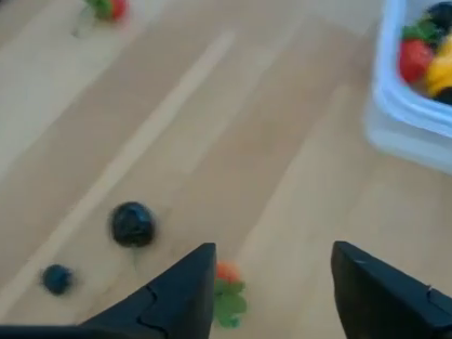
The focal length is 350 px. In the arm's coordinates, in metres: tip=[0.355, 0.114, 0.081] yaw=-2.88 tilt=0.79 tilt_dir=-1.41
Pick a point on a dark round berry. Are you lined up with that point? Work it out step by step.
Dark round berry: pixel (131, 217)
Where the gripper would land if it went straight down: (241, 297)
Offset right in the image ≈ -0.056 m
Offset up in the image ≈ 0.038 m
Image right, in the arm's axes = (cos(yaw), sin(yaw)) = (cos(-2.88), sin(-2.88)) = (-0.966, -0.259)
Image up, in the arm's axes = (-sin(yaw), cos(yaw)) = (0.259, -0.966)
Move = offset right × image right + offset up × image up = -0.056 × (-0.966, -0.259) + 0.038 × (0.259, -0.966) = (0.064, -0.022) m
New position = tip + move = (0.355, 0.114) + (0.064, -0.022) = (0.419, 0.092) m
Distance to move = √(0.064² + (-0.022)²) = 0.068 m
Lined up (within 0.02 m)? 0.068 ≥ 0.02, so no
